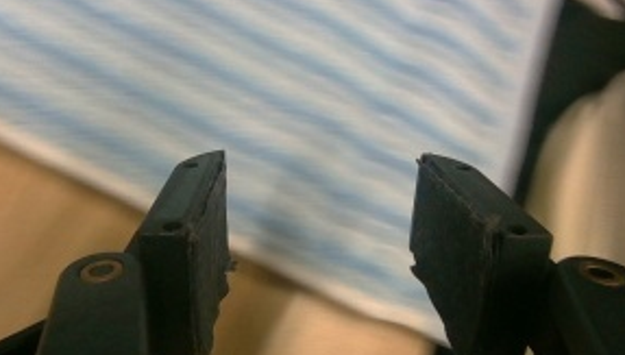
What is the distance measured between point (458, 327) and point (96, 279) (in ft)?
0.203

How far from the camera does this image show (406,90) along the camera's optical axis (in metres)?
0.187

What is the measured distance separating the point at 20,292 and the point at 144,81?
0.076 m

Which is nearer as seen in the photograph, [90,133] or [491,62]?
[90,133]

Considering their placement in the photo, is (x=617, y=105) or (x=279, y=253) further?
(x=617, y=105)

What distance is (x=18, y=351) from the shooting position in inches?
2.47

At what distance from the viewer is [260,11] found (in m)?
0.174

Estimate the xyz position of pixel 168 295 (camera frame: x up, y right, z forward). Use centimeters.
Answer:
(-1.9, -2.3, 7.4)

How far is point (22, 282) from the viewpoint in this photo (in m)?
0.132

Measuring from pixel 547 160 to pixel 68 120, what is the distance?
203 mm

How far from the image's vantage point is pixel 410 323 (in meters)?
0.163

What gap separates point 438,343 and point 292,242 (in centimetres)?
6.3

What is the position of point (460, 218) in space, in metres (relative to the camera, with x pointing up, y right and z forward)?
(-0.007, 0.026, 0.086)

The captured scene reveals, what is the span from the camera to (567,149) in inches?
8.85

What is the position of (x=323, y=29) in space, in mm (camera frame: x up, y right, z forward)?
(56, 4, 180)

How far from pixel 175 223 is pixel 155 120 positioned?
88 millimetres

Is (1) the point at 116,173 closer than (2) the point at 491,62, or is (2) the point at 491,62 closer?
(1) the point at 116,173

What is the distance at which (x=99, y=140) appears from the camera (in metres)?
0.148

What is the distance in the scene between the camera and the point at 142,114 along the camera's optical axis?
0.153 m

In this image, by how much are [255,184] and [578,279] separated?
4.21 inches

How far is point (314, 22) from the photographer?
0.180m
